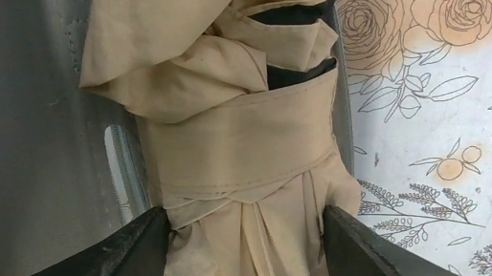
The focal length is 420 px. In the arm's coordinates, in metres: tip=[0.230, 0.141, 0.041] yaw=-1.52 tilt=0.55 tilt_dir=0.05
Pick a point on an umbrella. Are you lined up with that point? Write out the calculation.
Umbrella: pixel (211, 39)
Going straight down, the gripper lands at: (244, 216)
Gap right in the image ≈ -0.008 m
Gap up in the image ≈ 0.061 m
Image right, in the arm's axes = (cos(yaw), sin(yaw)) = (cos(-1.52), sin(-1.52)) = (0.051, -0.999)
Image up, in the arm's axes = (-sin(yaw), cos(yaw)) = (0.999, 0.051)
Move = gap right · image right + gap up · image up = -0.008 · (0.051, -0.999) + 0.061 · (0.999, 0.051) = (0.061, 0.011) m
Target = tip + move = (0.230, 0.141) + (0.061, 0.011) = (0.291, 0.152) m
Length of the move = √(0.061² + 0.011²) = 0.062 m
Lined up (within 0.02 m)? 0.062 ≥ 0.02, so no
